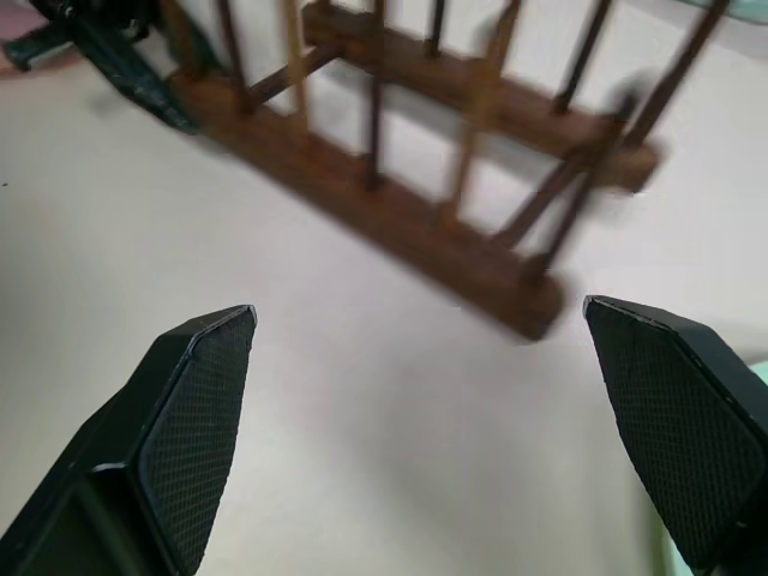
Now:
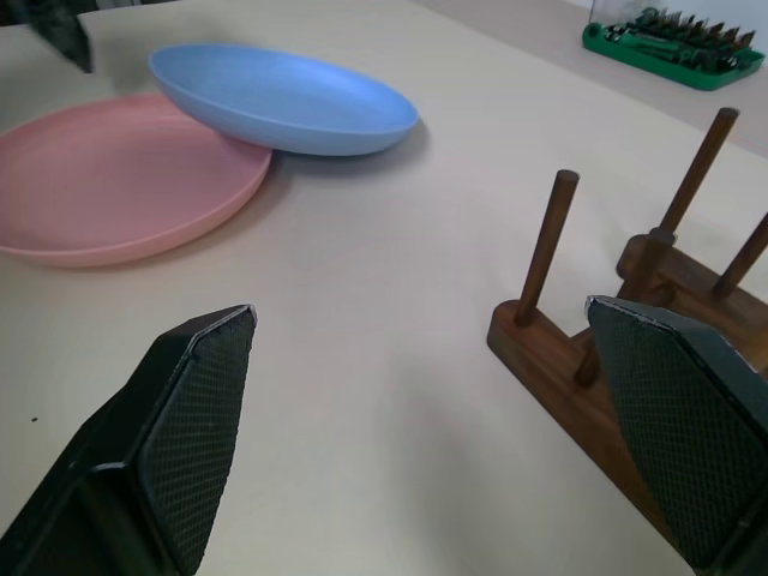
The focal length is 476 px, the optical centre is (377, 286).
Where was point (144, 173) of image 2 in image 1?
out of view
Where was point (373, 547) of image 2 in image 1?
[297, 209]
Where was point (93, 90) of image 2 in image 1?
out of view
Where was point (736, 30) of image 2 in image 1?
out of view
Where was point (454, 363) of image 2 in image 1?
[323, 113]
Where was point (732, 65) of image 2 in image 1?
out of view
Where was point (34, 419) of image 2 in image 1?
[3, 188]
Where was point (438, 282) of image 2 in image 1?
hidden
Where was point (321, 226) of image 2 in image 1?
hidden
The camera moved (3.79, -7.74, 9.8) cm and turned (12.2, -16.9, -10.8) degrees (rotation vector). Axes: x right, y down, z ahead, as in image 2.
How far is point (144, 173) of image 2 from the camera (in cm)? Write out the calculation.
Match in image 1: out of view, so can't triangulate
Depth by eye: about 32.6 cm
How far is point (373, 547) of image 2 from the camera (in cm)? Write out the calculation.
Match in image 1: (297, 209)
Lens distortion: small
With the camera's turn undone = (297, 209) rotated by (-12.2, 16.9, 10.8) degrees = (444, 311)
Parallax in y = 311 - 547 = -236 px
Pixels from centre = 311 - 286 = 25 px
Depth = (focal length * move down - pixels from centre * move ahead) / parallax = (476 * (-7.74) - 25 * 9.8) / (-236) = (-3684.24 - 245) / (-236) = -3929.24 / (-236) = 16.6 cm
